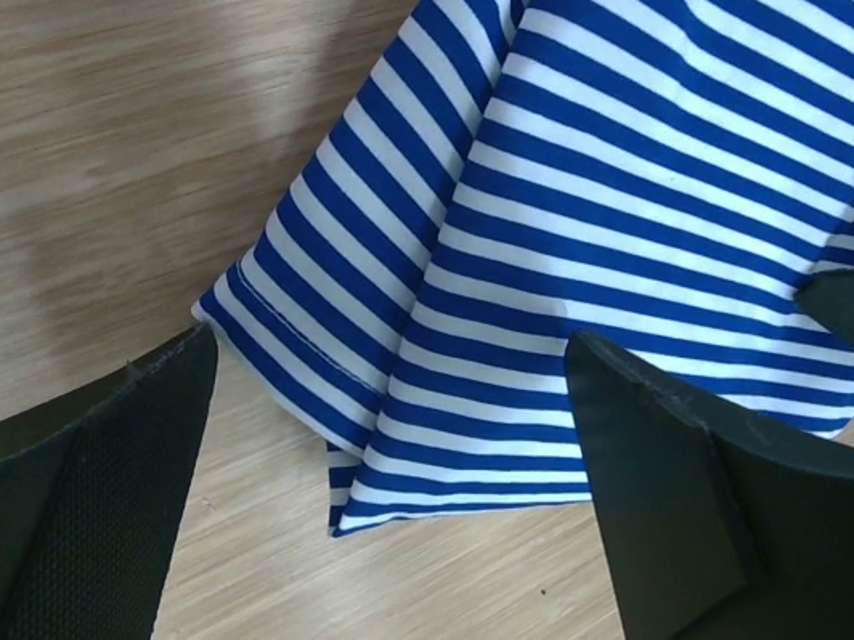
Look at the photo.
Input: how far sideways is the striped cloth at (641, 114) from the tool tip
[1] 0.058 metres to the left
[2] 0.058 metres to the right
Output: 2
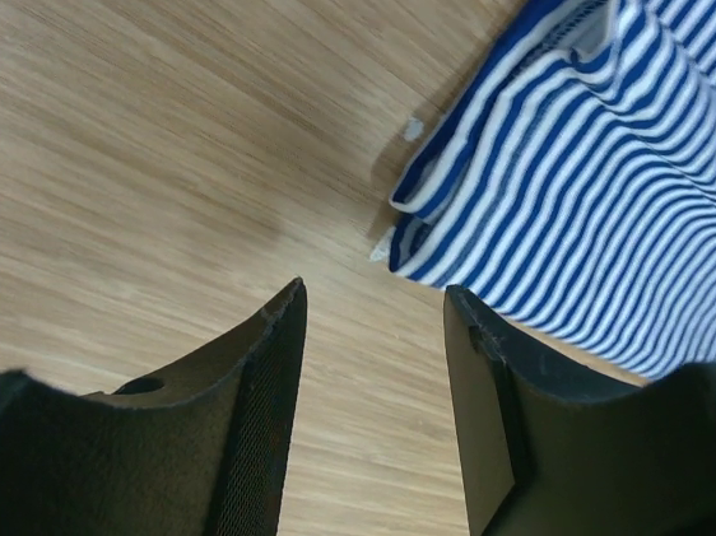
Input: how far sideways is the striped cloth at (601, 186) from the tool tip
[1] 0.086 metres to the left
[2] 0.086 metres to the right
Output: 2
